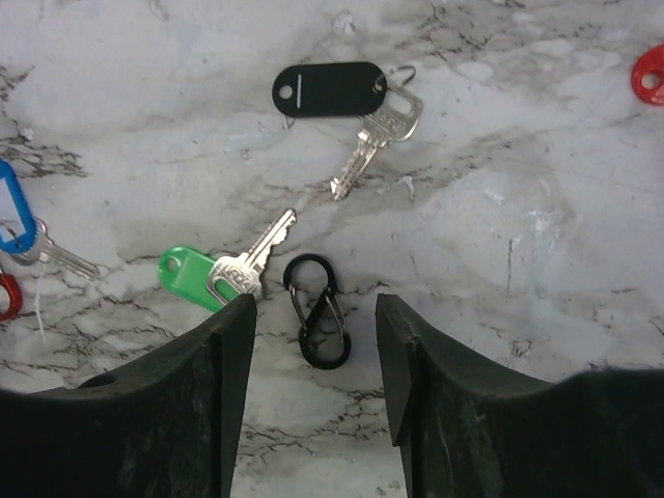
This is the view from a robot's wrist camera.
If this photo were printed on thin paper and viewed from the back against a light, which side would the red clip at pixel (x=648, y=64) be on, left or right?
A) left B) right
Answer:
A
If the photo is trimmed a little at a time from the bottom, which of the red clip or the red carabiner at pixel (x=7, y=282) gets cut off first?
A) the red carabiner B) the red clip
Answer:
A
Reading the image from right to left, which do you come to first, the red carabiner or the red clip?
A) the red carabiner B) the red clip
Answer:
B
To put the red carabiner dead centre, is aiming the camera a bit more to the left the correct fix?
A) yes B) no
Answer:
A
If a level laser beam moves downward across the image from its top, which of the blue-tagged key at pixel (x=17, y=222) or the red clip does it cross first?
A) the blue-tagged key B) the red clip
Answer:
B
